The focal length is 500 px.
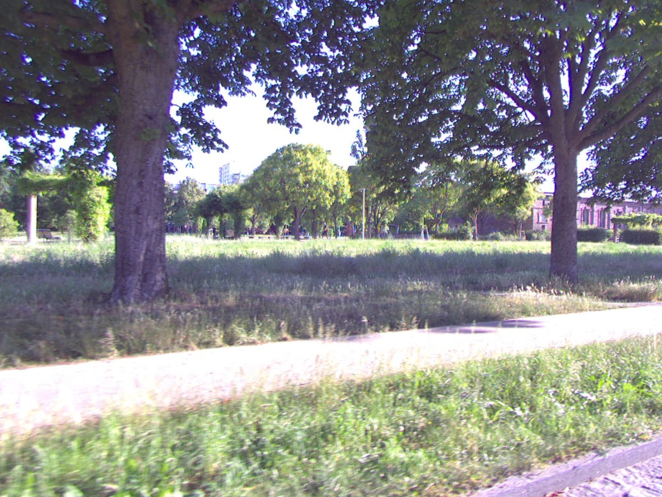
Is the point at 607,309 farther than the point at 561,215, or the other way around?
the point at 561,215

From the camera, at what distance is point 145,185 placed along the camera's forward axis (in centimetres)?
704

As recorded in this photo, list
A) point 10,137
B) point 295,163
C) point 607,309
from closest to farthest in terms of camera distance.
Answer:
point 607,309 → point 10,137 → point 295,163

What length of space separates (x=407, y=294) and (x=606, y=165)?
36.5 feet

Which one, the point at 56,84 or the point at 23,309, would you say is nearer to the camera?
the point at 23,309

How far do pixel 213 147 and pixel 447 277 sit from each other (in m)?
6.25

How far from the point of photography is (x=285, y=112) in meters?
9.87

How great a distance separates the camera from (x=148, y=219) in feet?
23.4

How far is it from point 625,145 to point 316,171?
91.5 ft

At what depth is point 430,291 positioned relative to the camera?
28.1 feet

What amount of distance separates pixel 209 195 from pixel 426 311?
4393 cm

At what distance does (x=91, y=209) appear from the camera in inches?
983

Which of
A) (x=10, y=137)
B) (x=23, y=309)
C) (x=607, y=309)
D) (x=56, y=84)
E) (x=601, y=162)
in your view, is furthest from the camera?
(x=601, y=162)

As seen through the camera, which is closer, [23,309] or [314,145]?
[23,309]

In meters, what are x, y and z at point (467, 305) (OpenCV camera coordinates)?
(2.28, 0.91, 8.33)

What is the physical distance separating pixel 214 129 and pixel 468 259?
36.0ft

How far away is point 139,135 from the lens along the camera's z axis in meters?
6.89

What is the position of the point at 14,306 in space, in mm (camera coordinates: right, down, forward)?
(-4177, 729, 6596)

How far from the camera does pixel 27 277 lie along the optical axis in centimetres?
930

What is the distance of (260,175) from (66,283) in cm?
3404

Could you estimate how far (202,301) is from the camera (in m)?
7.31

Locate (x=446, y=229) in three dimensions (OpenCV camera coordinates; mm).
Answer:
(12725, -2063, 54793)

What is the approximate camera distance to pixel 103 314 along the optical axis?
252 inches
